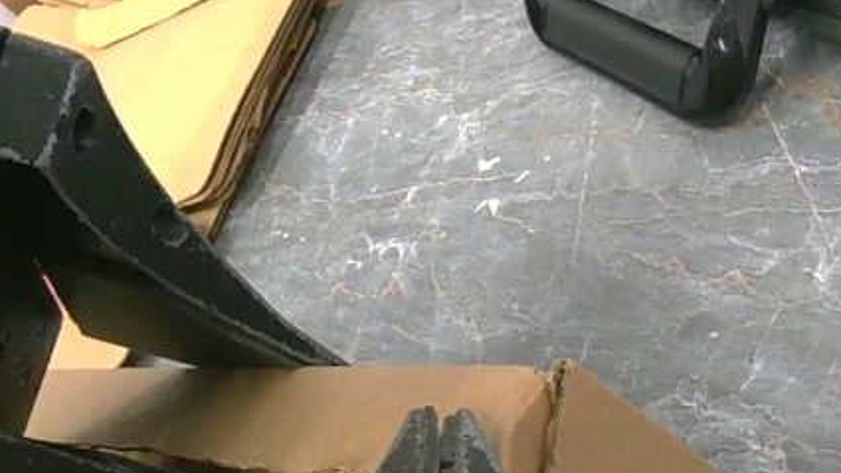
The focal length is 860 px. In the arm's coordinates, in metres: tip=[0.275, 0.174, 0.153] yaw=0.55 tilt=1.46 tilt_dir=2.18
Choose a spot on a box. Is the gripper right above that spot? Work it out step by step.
Box: at (295, 426)
Where the gripper would land: (441, 425)
Gap right in the picture ~ -0.039 m
Gap up in the picture ~ 0.012 m
Picture right, in the arm's axes = (cos(yaw), sin(yaw)) = (cos(0.55), sin(0.55)) = (0.853, 0.523)
Picture up, in the arm's axes = (-sin(yaw), cos(yaw)) = (-0.523, 0.853)
Move = gap right * picture right + gap up * picture up = -0.039 * (0.853, 0.523) + 0.012 * (-0.523, 0.853) = (-0.040, -0.010) m
New position = tip + move = (0.275, 0.174) + (-0.040, -0.010) = (0.235, 0.164) m
Length of the move = sqrt((-0.040)**2 + (-0.010)**2) = 0.041 m
Lined up (within 0.02 m)? 0.041 >= 0.02, so no
